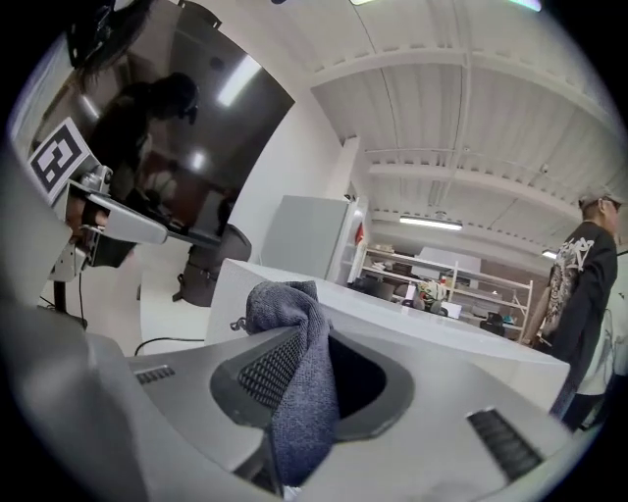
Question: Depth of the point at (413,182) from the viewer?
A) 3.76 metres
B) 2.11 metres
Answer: B)

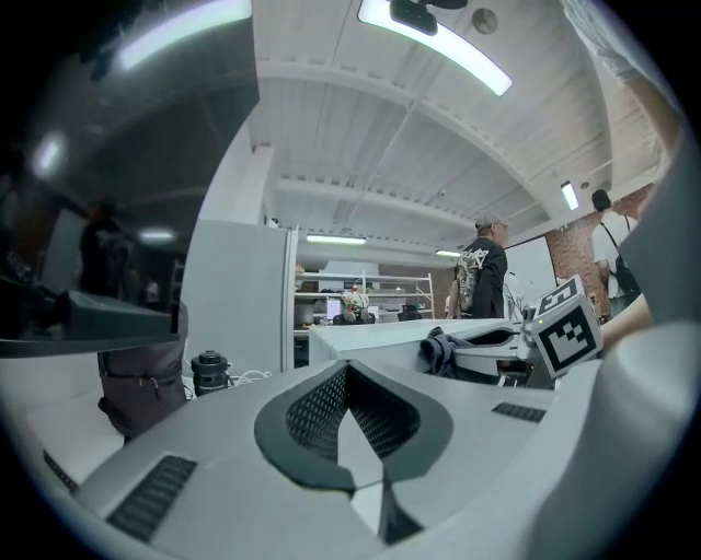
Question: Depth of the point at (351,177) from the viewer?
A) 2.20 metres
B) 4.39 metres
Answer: A)

